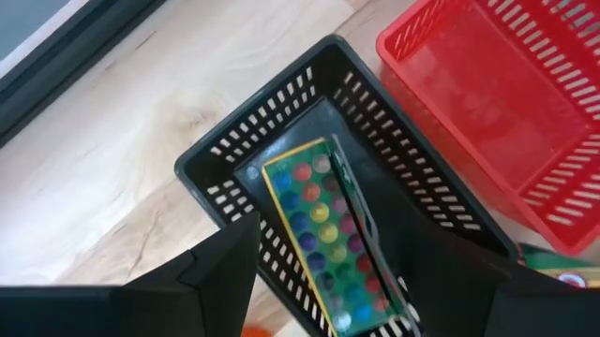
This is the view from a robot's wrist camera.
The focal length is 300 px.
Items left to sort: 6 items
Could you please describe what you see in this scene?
A black plastic basket sits on a light wood-look surface, holding a green rectangular package with rows of colourful round spots. A red plastic basket is beside it at the upper right, and dark gripper fingers reach in from the bottom of the view.

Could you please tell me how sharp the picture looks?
Somewhat soft and blurry

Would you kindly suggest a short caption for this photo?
Gripper above a basket with a colourful package

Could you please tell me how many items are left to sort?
6 items

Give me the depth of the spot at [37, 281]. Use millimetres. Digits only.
212

